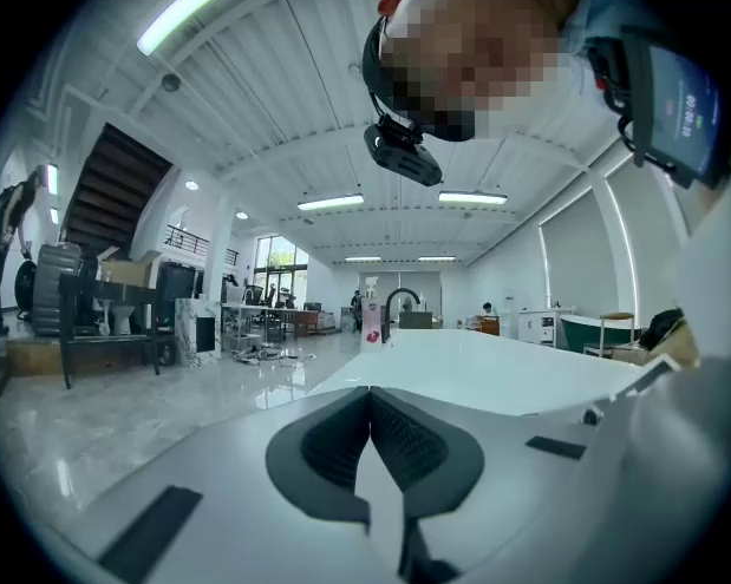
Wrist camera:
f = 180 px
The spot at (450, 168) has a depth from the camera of 89.7 in.
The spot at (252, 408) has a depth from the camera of 40.6 in.
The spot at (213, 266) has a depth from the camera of 88.8 in.
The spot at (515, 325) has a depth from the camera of 128.4 in.
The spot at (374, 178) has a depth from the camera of 105.9 in.
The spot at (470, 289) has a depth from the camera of 199.5 in.
